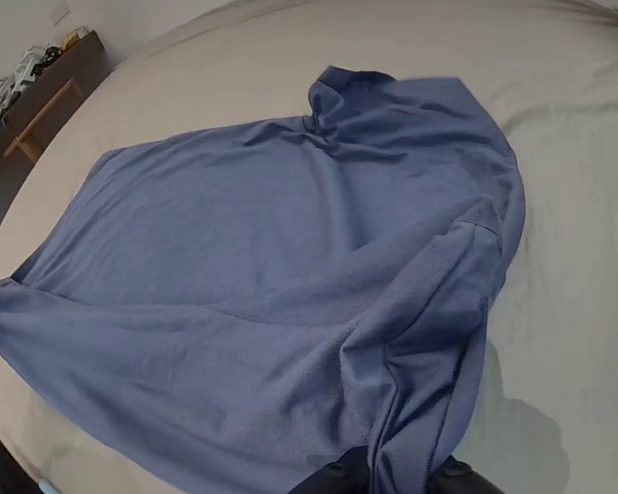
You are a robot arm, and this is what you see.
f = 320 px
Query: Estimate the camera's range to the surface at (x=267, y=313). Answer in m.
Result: 0.256m
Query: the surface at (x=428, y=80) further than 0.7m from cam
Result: No
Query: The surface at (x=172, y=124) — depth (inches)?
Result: 20.9in
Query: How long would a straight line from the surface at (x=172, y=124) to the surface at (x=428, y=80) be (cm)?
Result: 41.8cm
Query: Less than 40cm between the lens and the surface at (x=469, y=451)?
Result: Yes
